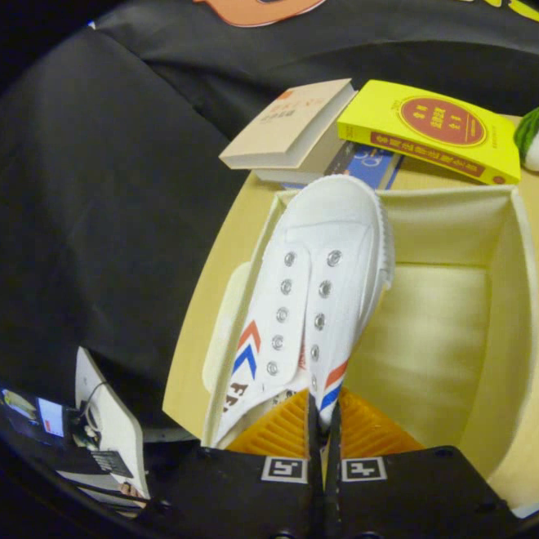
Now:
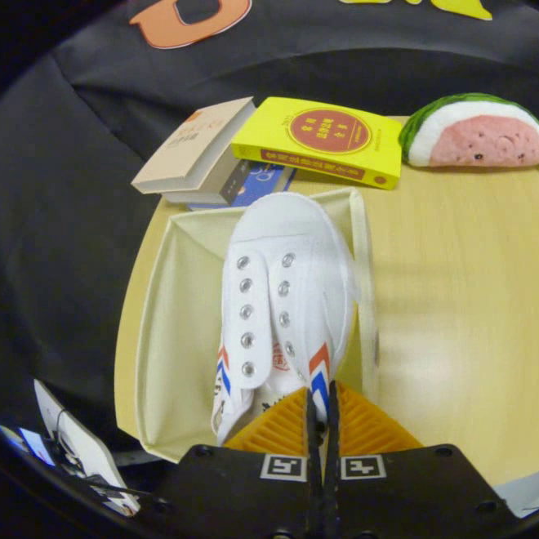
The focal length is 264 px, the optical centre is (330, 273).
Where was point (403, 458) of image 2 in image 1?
on the gripper
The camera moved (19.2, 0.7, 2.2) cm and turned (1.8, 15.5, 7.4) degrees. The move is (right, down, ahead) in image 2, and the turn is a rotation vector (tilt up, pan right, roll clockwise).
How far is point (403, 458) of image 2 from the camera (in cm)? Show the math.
In image 1: it moves with the camera, so can't triangulate
Depth by eye ≈ 6.0 cm
